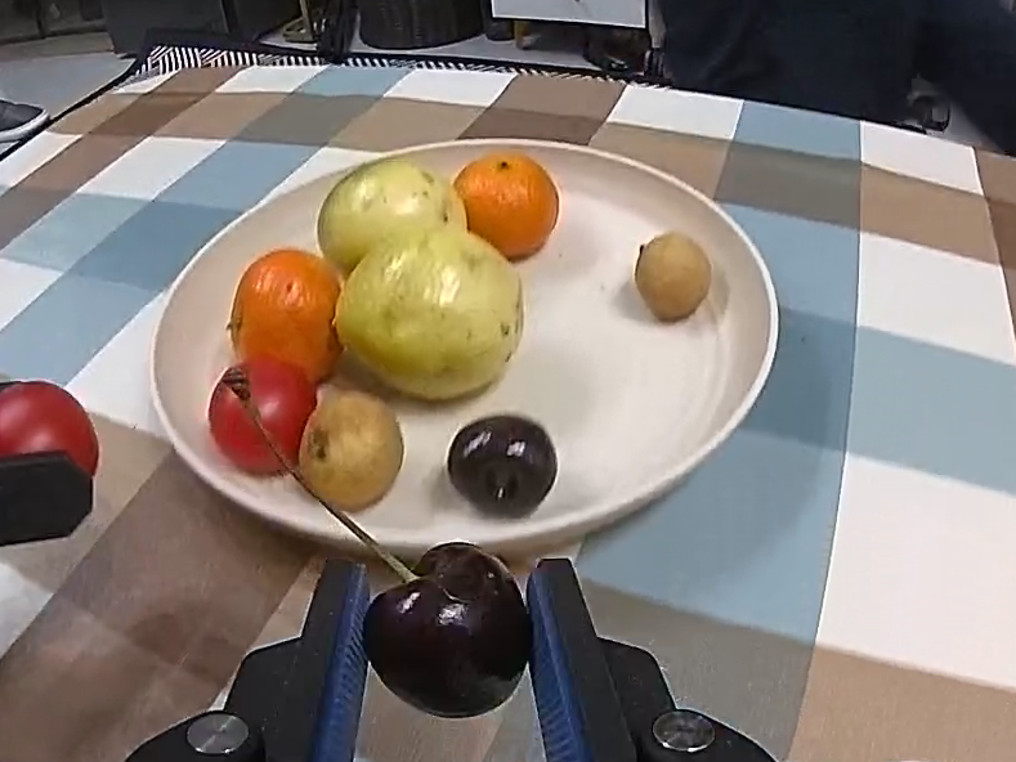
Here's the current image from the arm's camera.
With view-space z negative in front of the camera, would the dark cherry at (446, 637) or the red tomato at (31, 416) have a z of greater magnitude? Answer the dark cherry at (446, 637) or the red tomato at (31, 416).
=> The red tomato.
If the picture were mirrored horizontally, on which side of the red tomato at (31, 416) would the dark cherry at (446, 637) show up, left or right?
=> Left.
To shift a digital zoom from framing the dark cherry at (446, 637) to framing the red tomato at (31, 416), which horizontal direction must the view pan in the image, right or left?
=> Left.
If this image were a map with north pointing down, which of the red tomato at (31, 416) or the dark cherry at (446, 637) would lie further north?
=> The dark cherry.
